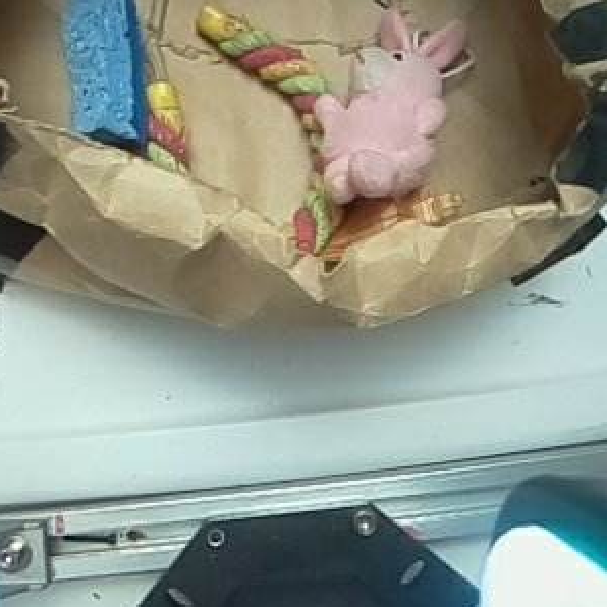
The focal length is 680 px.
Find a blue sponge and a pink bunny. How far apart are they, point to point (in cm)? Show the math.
Blue sponge: pixel (102, 31), depth ~ 27.0 cm
Pink bunny: pixel (379, 133), depth ~ 24.7 cm
Gap in the image plane ~ 11.7 cm
Depth gap = 27.0 - 24.7 = 2.3 cm
Straight-line distance = sqrt(gap in the image plane**2 + depth gap**2) = sqrt(11.7**2 + 2.3**2) = 11.9 cm
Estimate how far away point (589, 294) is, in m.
0.29
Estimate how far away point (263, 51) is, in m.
0.29
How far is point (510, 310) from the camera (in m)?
0.29
